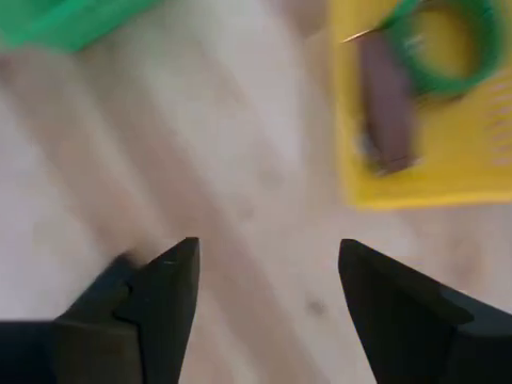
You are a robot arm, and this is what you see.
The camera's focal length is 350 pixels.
Q1. how much to nudge the hand left or right for the yellow tray near x=498, y=148
A1. 14 cm to the right

Q2. What's the remaining forward stroke to the yellow tray near x=498, y=148?
A2. ~10 cm

Q3. In the image from the wrist camera, what shift lines the gripper up on the green tray near x=62, y=25?
A3. 10 cm to the left, 8 cm up

Q4. How far does the hand have to reach forward to get level with the green tray near x=62, y=25?
A4. ~11 cm

